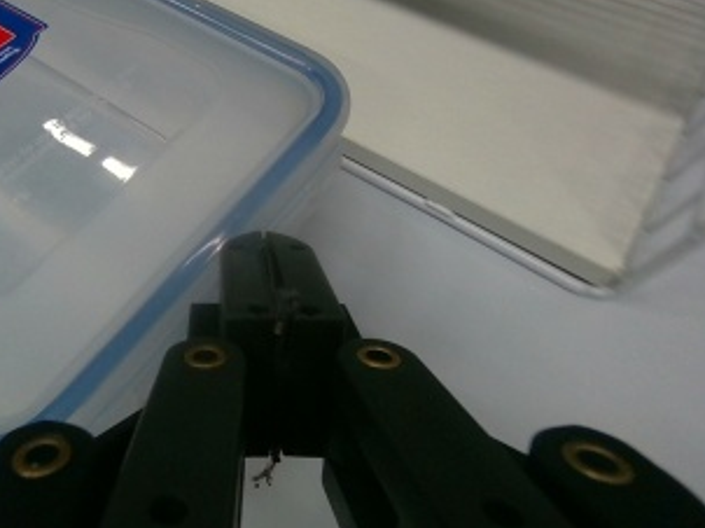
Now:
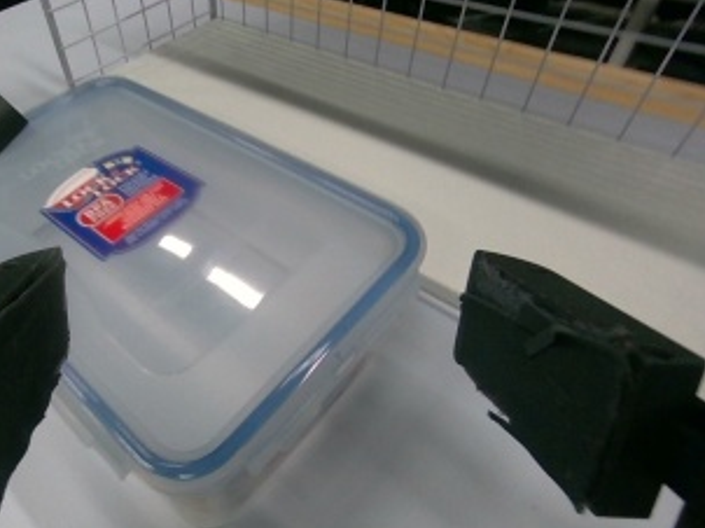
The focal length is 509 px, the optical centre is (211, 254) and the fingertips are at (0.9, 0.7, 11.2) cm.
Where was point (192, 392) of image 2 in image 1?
[20, 322]
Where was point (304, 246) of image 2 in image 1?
[189, 105]
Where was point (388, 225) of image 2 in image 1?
[300, 76]
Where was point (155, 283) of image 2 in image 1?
out of view
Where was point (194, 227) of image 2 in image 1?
[30, 86]
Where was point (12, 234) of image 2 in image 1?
out of view
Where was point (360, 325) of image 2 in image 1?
[269, 206]
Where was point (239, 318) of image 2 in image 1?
[95, 208]
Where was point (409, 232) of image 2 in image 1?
[327, 85]
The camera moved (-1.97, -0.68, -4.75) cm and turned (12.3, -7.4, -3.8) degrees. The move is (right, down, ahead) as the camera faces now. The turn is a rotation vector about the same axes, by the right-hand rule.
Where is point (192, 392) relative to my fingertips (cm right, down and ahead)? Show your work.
Same point in image 1: (20, 322)
Lens distortion: small
Corrected for the turn = (20, 322) rotated by (-12.3, 7.4, 3.8) degrees = (77, 422)
Disparity in x = 77 - 192 = -115 px
Pixels from centre = 77 - 211 = -134 px
Depth = (focal length · move right - pixels from centre · move ahead) / disparity = (509 · (-1.97) - (-134) · (-4.75)) / (-115) = (-1002.73 - 636.5) / (-115) = -1639.23 / (-115) = 14.3 cm
Right of the camera = (x - centre x) · depth / focal length = (192 - 211) · 14.3 / 509 = -0.5 cm
Down from the camera = (y - centre y) · depth / focal length = (392 - 254) · 14.3 / 509 = 3.9 cm
Offset = (right, down, depth) - fingertips = (-0.5, 3.9, 14.3) - (0.9, 0.7, 11.2) = (-1.4, 3.2, 3.1) cm
Between the fingers? no
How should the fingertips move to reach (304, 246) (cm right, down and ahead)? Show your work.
Same point in image 1: (189, 105)
Lens distortion: small
Corrected for the turn = (189, 105) rotated by (-12.3, 7.4, 3.8) degrees = (261, 219)
Disparity in x = 261 - 304 = -43 px
Pixels from centre = 261 - 211 = 50 px
Depth = (focal length · move right - pixels from centre · move ahead) / disparity = (509 · (-1.97) - 50 · (-4.75)) / (-43) = (-1002.73 - (-237.5)) / (-43) = -765.23 / (-43) = 17.8 cm
Right of the camera = (x - centre x) · depth / focal length = (304 - 211) · 17.8 / 509 = 3.3 cm
Down from the camera = (y - centre y) · depth / focal length = (246 - 254) · 17.8 / 509 = -0.3 cm
Offset = (right, down, depth) - fingertips = (3.3, -0.3, 17.8) - (0.9, 0.7, 11.2) = (2.4, -1.0, 6.6) cm
Between the fingers? no
